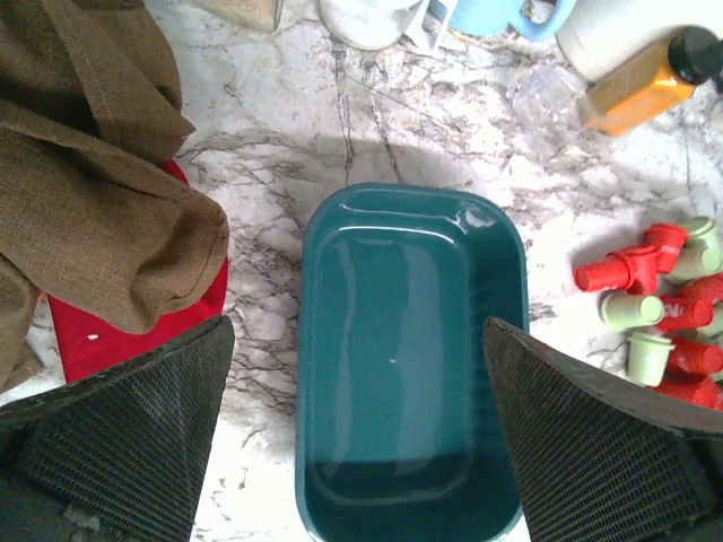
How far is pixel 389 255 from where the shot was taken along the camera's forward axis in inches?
14.40

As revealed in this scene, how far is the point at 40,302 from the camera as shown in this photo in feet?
0.987

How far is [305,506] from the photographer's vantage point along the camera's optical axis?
0.263 meters

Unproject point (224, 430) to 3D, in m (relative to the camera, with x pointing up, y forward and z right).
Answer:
(-0.115, 0.320, -0.100)

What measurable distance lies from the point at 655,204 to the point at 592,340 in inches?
6.38

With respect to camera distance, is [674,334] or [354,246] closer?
[354,246]

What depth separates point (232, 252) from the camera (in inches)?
13.33

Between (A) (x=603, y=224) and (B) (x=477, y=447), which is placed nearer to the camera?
(B) (x=477, y=447)

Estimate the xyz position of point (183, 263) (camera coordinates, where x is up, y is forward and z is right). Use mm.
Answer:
(6, 273, -110)

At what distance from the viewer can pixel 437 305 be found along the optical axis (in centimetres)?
36.9

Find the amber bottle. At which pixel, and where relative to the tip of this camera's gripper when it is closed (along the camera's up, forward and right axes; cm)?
(633,85), offset (18.1, 23.1, 24.3)

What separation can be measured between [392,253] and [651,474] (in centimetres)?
30.9

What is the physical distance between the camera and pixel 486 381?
1.155 ft

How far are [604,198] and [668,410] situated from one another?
41.7 cm

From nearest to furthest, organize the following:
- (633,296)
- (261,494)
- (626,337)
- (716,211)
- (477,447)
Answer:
1. (261,494)
2. (477,447)
3. (633,296)
4. (626,337)
5. (716,211)

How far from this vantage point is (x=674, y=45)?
13.60 inches

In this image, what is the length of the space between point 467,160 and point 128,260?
29.0 centimetres

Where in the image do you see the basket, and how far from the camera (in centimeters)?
(408, 350), 36.0 centimeters

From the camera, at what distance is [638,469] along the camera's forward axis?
0.209ft

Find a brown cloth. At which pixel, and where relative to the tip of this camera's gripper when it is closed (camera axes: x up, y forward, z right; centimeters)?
(89, 192), offset (6.2, 9.1, -14.3)
